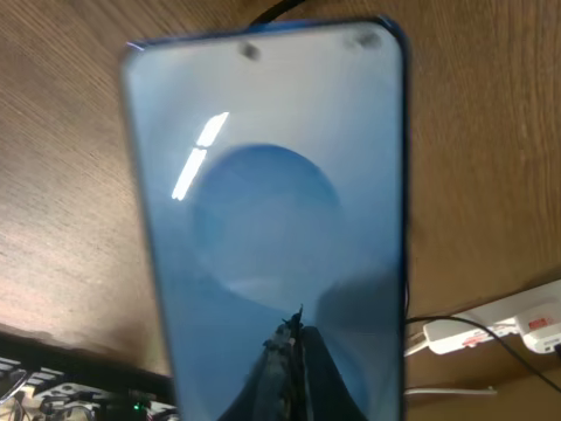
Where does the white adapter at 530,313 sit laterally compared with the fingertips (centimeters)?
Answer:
25cm to the right, more or less.
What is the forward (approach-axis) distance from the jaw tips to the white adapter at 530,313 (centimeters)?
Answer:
26cm.
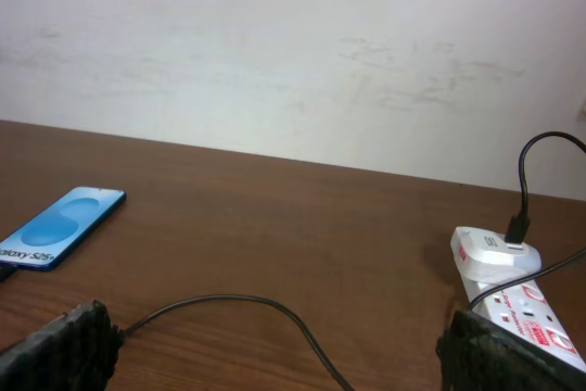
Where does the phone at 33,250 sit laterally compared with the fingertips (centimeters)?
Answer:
26cm to the left, more or less.
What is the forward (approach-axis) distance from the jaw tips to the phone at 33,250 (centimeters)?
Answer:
23cm.
